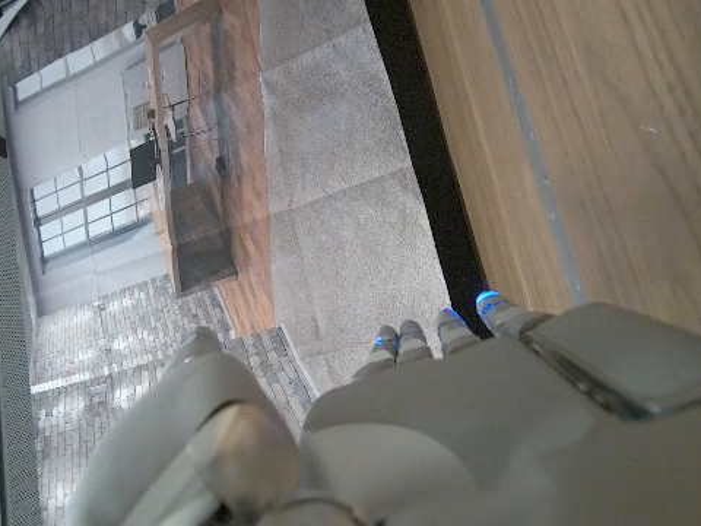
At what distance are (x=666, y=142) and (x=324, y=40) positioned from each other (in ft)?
1.713

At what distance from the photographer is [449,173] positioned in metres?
0.518

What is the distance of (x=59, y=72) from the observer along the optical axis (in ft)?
2.150

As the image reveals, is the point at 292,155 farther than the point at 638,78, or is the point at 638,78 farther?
the point at 292,155

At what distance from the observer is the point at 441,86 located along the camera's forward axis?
47.9 cm

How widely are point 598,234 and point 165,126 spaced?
2.149 feet

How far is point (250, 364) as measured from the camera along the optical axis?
495mm

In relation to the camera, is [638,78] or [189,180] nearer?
[638,78]

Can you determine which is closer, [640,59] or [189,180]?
[640,59]

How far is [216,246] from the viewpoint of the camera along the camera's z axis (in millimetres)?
532

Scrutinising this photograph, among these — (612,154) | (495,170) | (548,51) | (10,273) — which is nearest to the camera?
(612,154)

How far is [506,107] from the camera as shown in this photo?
0.962 ft

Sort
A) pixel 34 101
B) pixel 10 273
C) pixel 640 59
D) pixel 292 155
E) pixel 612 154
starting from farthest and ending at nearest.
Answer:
pixel 10 273 > pixel 34 101 > pixel 292 155 > pixel 612 154 > pixel 640 59

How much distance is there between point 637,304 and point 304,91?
19.95 inches

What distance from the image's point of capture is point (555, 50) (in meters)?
0.209

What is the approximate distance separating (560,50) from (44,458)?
88.8 centimetres

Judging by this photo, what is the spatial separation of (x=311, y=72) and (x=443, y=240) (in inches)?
12.98

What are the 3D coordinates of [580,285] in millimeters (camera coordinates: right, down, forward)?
(158, 15, 238)

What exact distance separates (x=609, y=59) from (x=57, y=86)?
0.919 metres

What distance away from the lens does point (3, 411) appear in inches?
37.48

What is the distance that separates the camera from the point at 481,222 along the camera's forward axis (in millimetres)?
442

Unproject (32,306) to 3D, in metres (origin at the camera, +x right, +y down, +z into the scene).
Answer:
(-0.631, 0.079, 0.588)

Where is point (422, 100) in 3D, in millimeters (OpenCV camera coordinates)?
(112, -238, 542)
